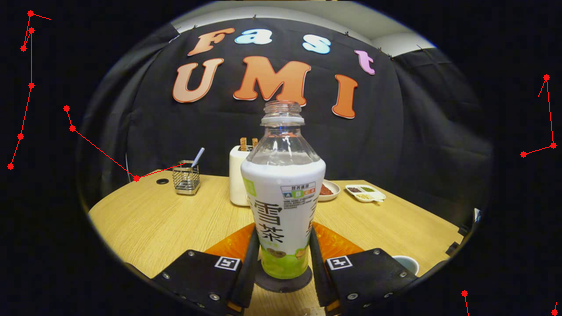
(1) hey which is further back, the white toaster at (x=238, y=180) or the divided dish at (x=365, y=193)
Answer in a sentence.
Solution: The more distant is the divided dish.
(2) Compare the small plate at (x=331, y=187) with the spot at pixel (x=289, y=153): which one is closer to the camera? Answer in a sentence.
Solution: The spot at pixel (x=289, y=153) is nearer.
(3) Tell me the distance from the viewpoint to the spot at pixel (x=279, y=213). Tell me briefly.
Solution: Around 88 mm.
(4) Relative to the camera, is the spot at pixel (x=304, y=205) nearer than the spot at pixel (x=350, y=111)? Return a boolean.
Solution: true
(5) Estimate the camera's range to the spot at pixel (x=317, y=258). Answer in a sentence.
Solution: I'd say 78 mm.
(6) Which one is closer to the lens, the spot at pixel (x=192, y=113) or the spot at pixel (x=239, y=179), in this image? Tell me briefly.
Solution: The spot at pixel (x=239, y=179).
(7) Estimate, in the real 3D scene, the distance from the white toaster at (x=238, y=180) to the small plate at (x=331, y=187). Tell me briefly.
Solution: Just about 323 mm.
